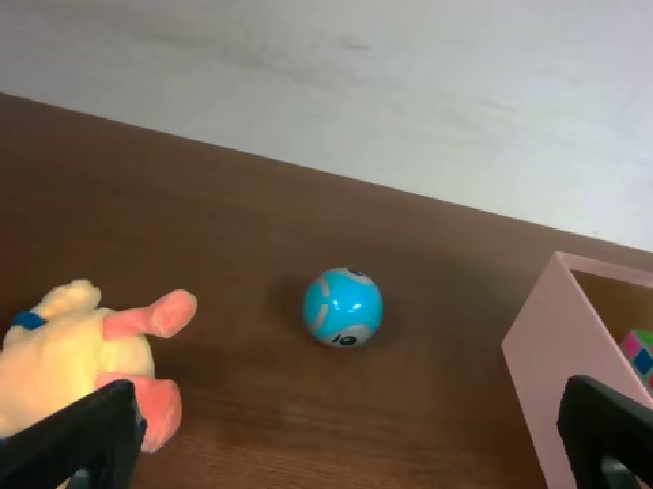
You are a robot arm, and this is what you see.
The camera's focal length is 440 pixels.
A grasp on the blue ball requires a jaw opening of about 5.7 cm.
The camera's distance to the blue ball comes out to 31.0 cm.
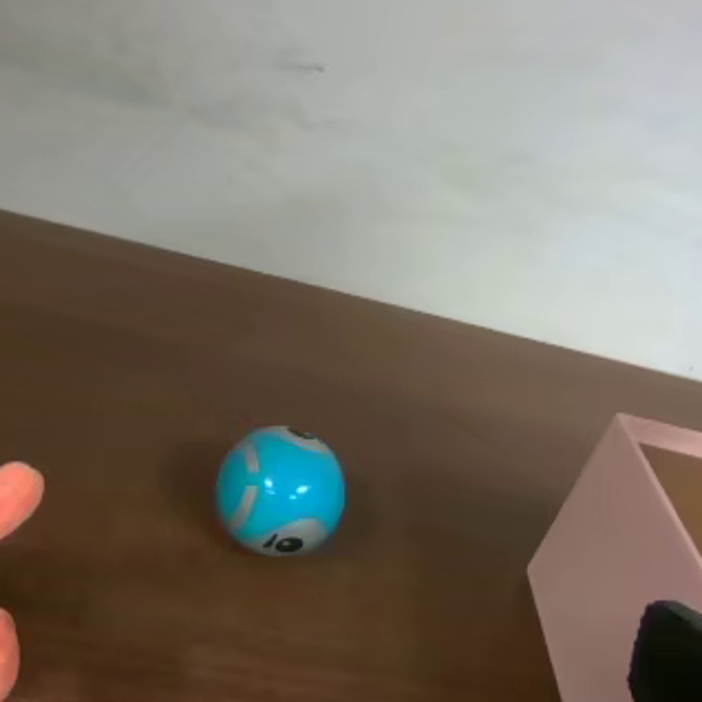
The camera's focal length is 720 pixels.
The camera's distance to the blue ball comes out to 31.0 cm.
